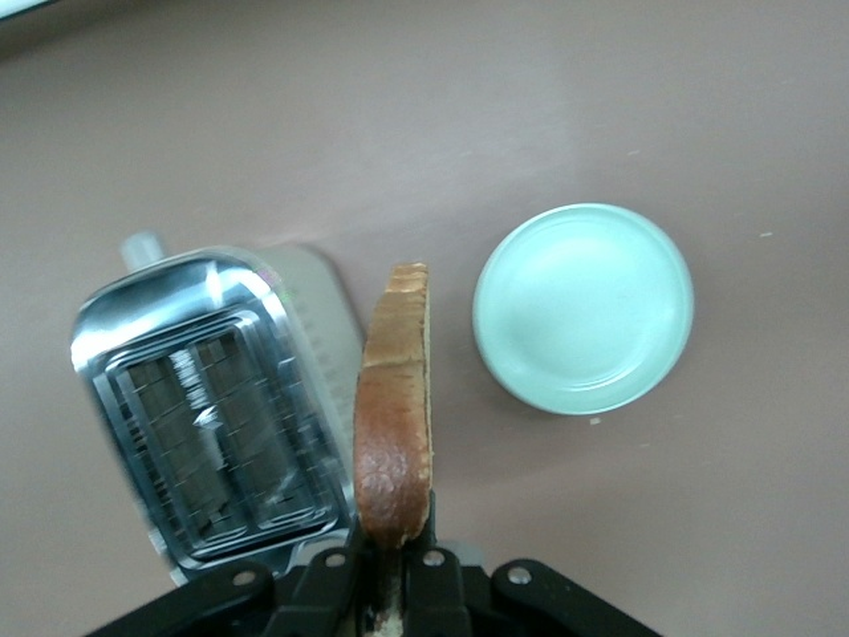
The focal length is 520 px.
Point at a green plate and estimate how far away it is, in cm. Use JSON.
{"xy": [581, 319], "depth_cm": 49.8}
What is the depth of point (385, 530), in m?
0.12
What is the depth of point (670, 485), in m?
0.53
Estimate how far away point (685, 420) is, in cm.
51.6
